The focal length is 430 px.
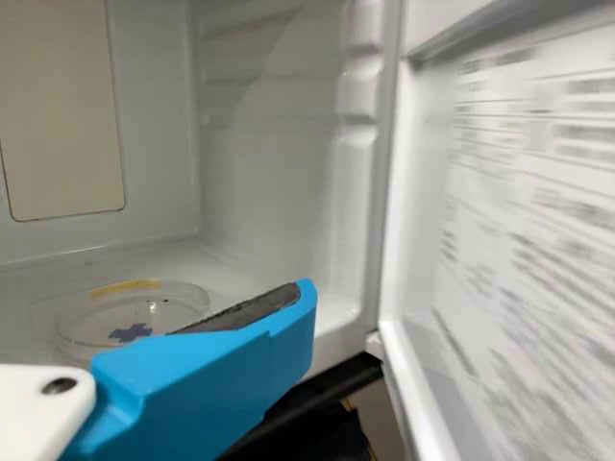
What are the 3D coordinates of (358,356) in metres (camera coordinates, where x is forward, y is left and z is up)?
(0.302, -0.036, -0.088)

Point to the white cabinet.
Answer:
[269, 191]

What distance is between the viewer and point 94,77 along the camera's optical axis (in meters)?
0.363

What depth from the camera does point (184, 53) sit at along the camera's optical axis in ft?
1.326

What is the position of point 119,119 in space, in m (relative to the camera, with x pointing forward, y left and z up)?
(0.385, 0.166, 0.098)

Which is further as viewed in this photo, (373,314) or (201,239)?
(201,239)

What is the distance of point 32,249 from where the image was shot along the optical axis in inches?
14.65

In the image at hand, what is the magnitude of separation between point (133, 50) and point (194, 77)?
5.7cm

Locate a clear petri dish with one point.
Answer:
[138,310]

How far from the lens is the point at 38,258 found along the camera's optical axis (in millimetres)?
376

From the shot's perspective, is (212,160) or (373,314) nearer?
(373,314)

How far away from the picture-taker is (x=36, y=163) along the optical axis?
0.355 metres

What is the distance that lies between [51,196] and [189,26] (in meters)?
0.194

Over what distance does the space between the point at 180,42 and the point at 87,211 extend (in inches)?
6.91

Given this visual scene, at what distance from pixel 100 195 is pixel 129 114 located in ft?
0.252

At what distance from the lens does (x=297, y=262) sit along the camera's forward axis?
1.128ft

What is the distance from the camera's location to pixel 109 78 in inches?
14.58

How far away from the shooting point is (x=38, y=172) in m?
0.358

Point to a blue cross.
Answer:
(131, 333)
